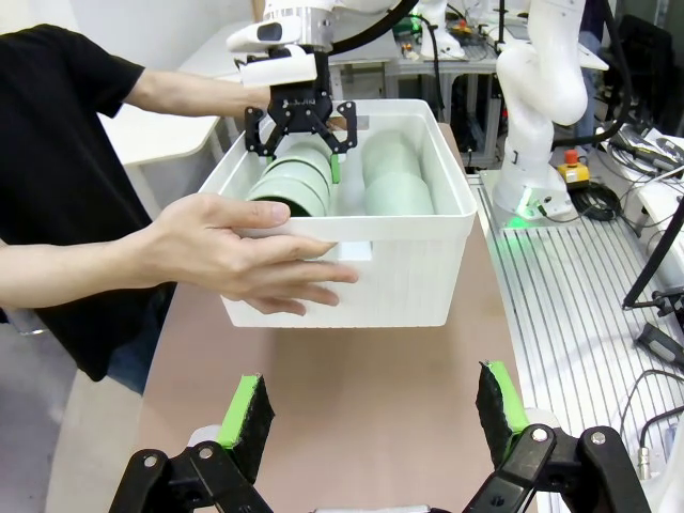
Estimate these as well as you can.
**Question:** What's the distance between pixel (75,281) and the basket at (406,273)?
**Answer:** About 322mm.

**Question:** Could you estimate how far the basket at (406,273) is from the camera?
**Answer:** About 368mm.

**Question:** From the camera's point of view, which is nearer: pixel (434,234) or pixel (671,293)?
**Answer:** Pixel (434,234).

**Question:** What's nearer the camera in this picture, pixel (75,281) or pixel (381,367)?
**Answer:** Pixel (75,281).

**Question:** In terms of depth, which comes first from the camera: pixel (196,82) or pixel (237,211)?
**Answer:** Pixel (237,211).

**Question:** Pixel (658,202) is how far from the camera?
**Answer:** About 773mm.

